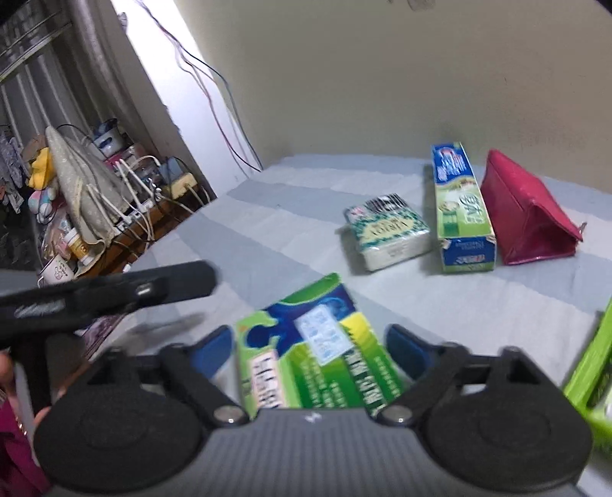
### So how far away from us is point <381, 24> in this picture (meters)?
About 0.234 meters from the camera.

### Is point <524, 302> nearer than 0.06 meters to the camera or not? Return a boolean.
false

